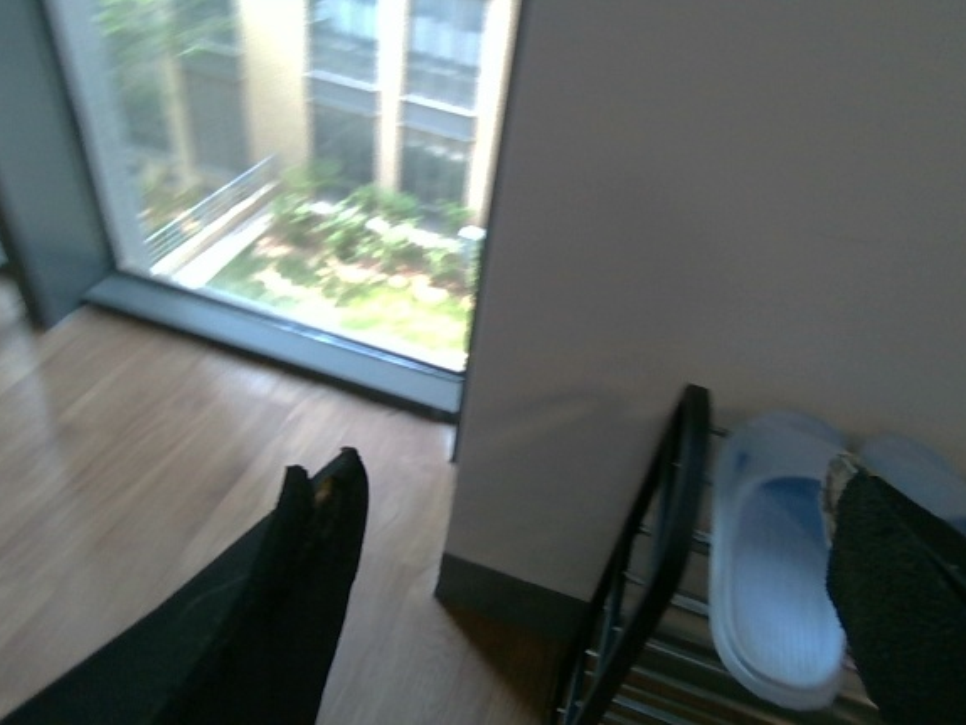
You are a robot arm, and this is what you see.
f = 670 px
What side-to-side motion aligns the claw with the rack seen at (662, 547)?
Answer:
0.078 meters right
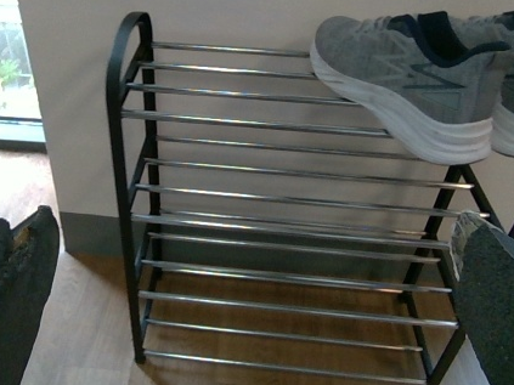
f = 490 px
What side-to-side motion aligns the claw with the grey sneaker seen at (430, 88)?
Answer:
0.182 meters right
